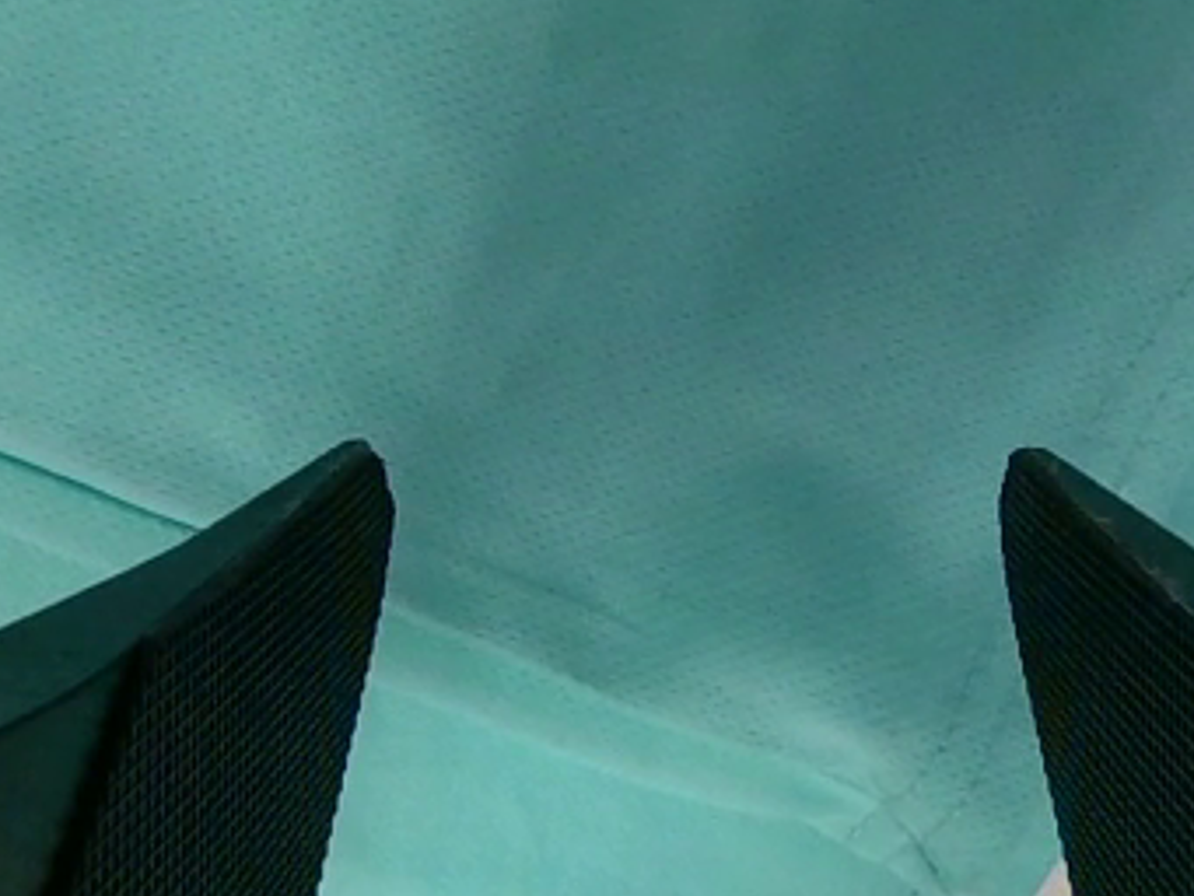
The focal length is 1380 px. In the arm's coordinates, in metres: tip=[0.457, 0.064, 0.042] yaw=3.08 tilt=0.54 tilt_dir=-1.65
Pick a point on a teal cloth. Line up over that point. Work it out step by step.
Teal cloth: at (702, 8)
Where the gripper would land: (687, 397)
Gap right in the image ≈ 0.002 m
Gap up in the image ≈ 0.047 m
Image right, in the arm's axes = (cos(yaw), sin(yaw)) = (cos(3.08), sin(3.08)) = (-0.998, 0.062)
Image up, in the arm's axes = (-sin(yaw), cos(yaw)) = (-0.062, -0.998)
Move = gap right * image right + gap up * image up = 0.002 * (-0.998, 0.062) + 0.047 * (-0.062, -0.998) = (-0.005, -0.047) m
Goal = tip + move = (0.457, 0.064) + (-0.005, -0.047) = (0.452, 0.017) m
Length of the move = sqrt((-0.005)^2 + (-0.047)^2) = 0.047 m
Lined up before the move (within 0.02 m)? 0.047 >= 0.02, so no
